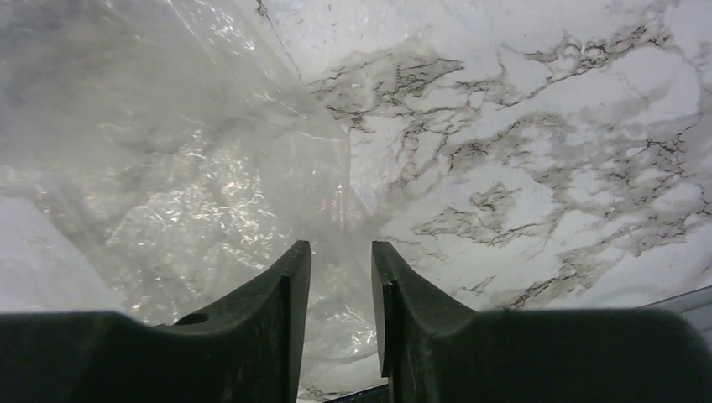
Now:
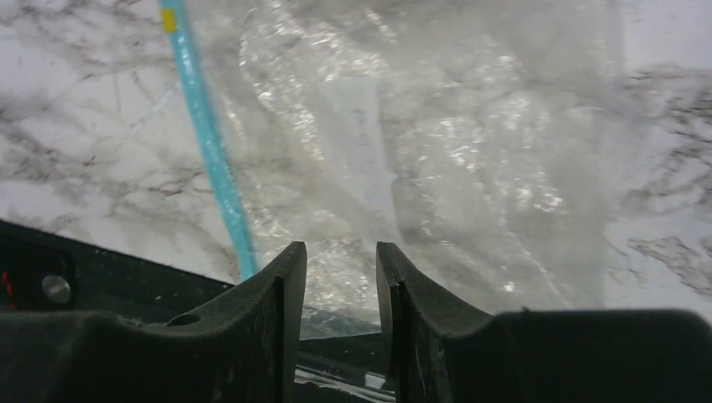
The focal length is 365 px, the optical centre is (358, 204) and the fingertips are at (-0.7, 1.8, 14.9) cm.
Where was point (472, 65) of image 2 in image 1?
[151, 129]
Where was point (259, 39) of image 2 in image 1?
out of view
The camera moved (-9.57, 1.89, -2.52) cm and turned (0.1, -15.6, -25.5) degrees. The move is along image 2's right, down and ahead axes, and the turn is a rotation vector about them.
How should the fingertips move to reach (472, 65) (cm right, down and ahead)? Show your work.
Same point in image 1: (151, 129)
Lens distortion: small
With the camera's turn undone = (151, 129) rotated by (-0.1, 15.6, 25.5) degrees = (310, 83)
Shift in x = 310 - 472 = -162 px
Pixels from centre = 310 - 358 = -48 px
Depth = (focal length · move right - pixels from centre · move ahead) / shift = (365 · (-9.57) - (-48) · (-2.52)) / (-162) = (-3493.05 - 120.96) / (-162) = -3614.01 / (-162) = 22.3 cm
Right of the camera = (x - centre x) · depth / focal length = (472 - 358) · 22.3 / 365 = 7.0 cm
Down from the camera = (y - centre y) · depth / focal length = (65 - 204) · 22.3 / 365 = -8.5 cm
Offset = (right, down, depth) - fingertips = (7.0, -8.5, 22.3) - (-0.7, 1.8, 14.9) = (7.7, -10.3, 7.4) cm
Between the fingers? no
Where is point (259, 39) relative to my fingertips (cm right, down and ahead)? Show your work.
Same point in image 1: out of view, so can't triangulate
Depth by eye ≈ 23.9 cm
Right of the camera ≈ -6.6 cm
Down from the camera ≈ -10.9 cm
Offset = (right, down, depth) - fingertips = (-6.6, -10.9, 23.9) - (-0.7, 1.8, 14.9) = (-5.9, -12.7, 9.0) cm
Between the fingers? no
